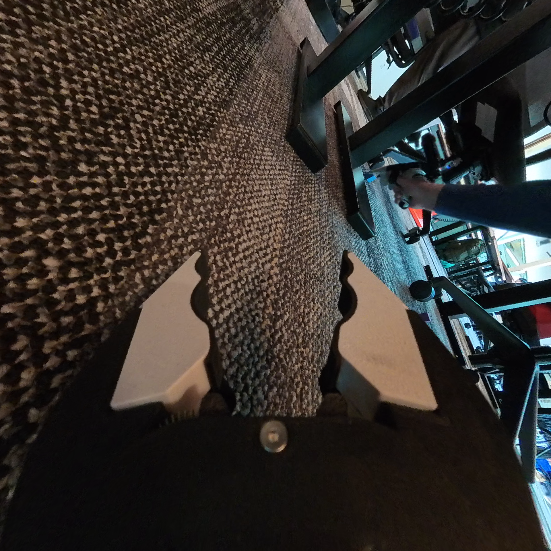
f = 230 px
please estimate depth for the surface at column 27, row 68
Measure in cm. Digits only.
11.2
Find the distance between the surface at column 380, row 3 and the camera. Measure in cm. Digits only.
38.3
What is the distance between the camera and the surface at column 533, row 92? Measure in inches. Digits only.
39.4
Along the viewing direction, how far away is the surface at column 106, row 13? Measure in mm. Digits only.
160
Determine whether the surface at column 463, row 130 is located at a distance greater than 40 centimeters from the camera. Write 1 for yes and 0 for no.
1
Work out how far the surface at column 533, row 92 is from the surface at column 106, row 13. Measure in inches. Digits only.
63.6
